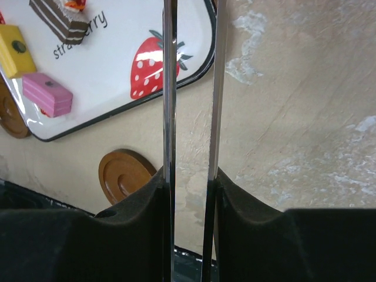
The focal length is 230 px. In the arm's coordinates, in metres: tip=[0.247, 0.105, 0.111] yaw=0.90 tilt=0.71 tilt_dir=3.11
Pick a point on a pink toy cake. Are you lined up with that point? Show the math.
Pink toy cake: at (49, 94)
Spot straight below the gripper: (236, 130)
Error right in the image ≈ -0.240 m
Error up in the image ≈ 0.028 m
Image right, in the arm's axes = (cos(yaw), sin(yaw)) = (cos(0.90), sin(0.90)) = (0.622, 0.783)
Image up, in the arm's axes = (-sin(yaw), cos(yaw)) = (-0.783, 0.622)
Move = error right × image right + error up × image up = -0.240 × (0.622, 0.783) + 0.028 × (-0.783, 0.622) = (-0.171, -0.171) m
Target = tip + move = (0.247, 0.105) + (-0.171, -0.171) = (0.076, -0.066) m
Distance to move = √((-0.171)² + (-0.171)²) = 0.242 m
Lined up (within 0.02 m)? 0.242 ≥ 0.02, so no
